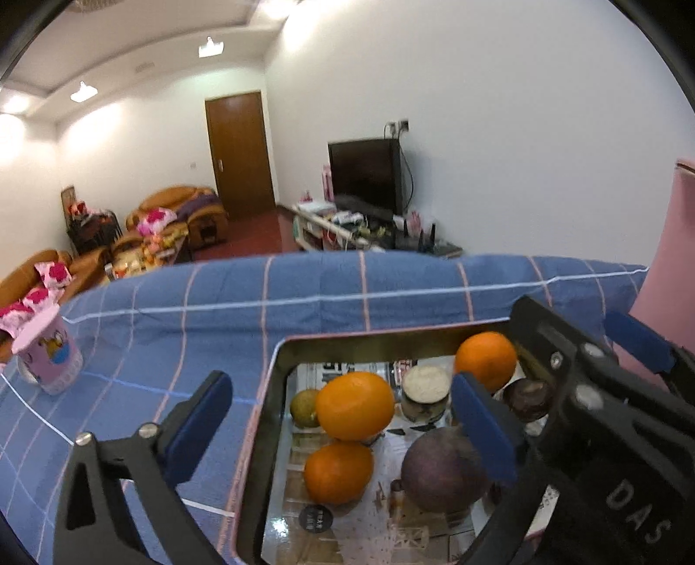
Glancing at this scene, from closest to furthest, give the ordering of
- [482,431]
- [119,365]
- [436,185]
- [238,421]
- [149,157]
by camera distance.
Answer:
[482,431] < [238,421] < [119,365] < [436,185] < [149,157]

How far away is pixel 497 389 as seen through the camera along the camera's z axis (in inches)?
6.17

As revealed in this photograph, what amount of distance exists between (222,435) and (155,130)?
447.6cm

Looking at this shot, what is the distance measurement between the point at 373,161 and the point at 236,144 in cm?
310.9

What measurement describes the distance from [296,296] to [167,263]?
1653mm

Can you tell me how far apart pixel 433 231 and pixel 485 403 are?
1.249 m

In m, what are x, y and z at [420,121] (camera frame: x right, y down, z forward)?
(0.403, -0.889, 1.241)

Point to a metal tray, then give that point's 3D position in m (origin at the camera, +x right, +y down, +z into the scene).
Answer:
(278, 362), at (-0.046, 0.053, 0.171)

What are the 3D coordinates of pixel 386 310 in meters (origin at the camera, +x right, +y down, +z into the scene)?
(0.032, 0.023, 0.220)

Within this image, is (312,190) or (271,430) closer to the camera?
(271,430)

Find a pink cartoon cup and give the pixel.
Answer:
(49,355)

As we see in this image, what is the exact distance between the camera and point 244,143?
3579 mm

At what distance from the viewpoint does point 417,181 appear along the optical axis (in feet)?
4.689

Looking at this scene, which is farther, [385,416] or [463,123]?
[463,123]

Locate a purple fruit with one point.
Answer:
[444, 471]

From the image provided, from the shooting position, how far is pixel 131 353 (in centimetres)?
22.0

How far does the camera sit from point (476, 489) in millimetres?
83

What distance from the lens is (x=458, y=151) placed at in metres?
1.106

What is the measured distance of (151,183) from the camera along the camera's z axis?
3.015 meters

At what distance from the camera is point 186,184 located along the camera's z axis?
10.911 feet
